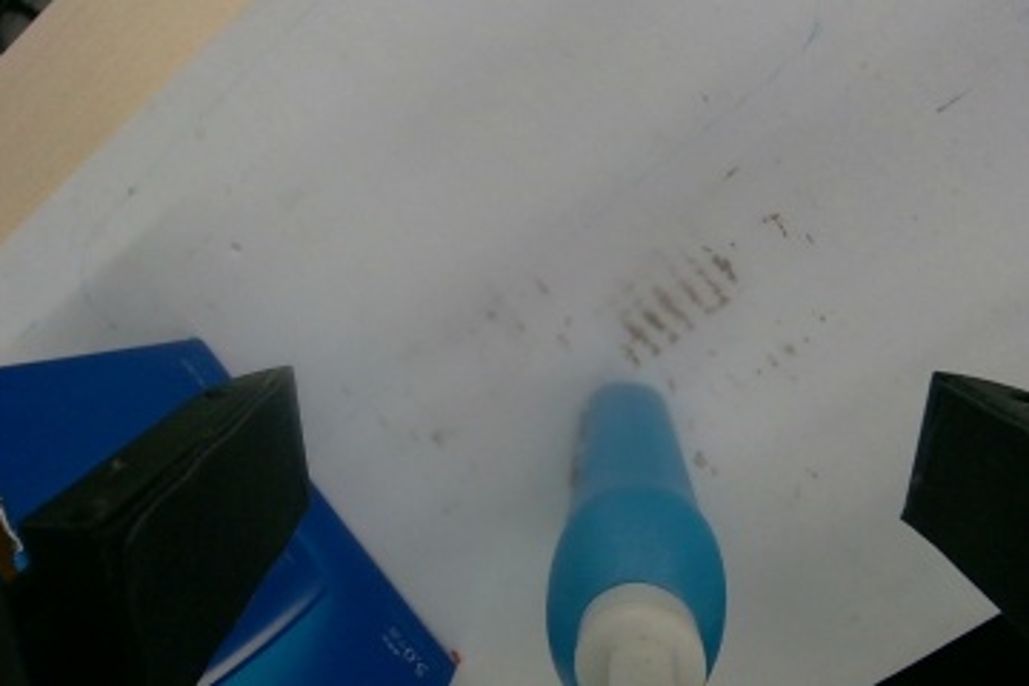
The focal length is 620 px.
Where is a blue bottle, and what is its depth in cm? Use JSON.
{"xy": [638, 570], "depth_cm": 16.8}
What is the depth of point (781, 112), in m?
0.31
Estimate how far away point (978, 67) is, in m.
0.30
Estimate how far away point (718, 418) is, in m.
0.33
